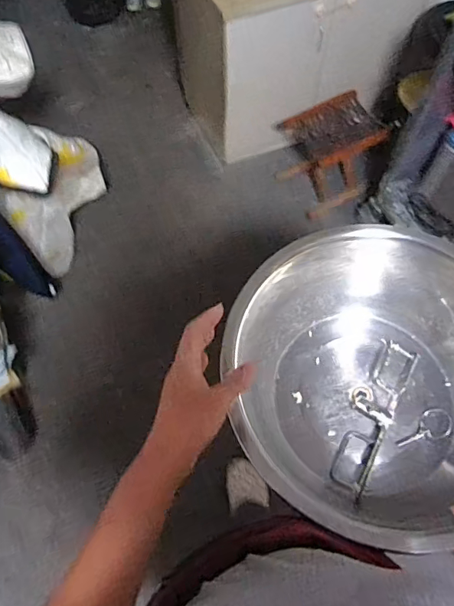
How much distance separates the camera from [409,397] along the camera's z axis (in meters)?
0.70

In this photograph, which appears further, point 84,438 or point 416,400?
point 84,438

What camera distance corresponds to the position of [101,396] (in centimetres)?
161.7

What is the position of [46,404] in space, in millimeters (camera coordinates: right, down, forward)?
(-556, 308, 1463)

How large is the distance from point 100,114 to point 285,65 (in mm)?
894

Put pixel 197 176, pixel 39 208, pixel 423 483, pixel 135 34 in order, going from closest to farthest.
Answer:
pixel 423 483
pixel 39 208
pixel 197 176
pixel 135 34

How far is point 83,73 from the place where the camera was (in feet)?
6.50

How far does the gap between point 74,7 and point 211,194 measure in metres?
1.47

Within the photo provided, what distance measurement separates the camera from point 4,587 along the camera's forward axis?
4.058 feet

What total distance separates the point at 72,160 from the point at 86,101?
98.4cm

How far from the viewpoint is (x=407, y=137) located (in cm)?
140.6

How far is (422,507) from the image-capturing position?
0.62 metres

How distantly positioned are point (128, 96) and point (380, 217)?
4.008 ft

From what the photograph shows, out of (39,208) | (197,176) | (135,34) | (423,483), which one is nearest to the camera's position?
(423,483)

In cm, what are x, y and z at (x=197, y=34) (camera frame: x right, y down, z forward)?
(-10.6, -96.0, 154.4)

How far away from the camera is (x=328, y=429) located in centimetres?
69.6

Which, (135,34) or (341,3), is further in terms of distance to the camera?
(135,34)

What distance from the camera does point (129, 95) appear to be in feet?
6.44

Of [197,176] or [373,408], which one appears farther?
[197,176]

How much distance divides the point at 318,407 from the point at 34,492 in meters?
1.00

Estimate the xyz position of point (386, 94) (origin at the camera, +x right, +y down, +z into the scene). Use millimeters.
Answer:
(639, -834, 1745)

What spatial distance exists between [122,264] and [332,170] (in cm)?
87.9

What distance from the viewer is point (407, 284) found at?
0.73 m
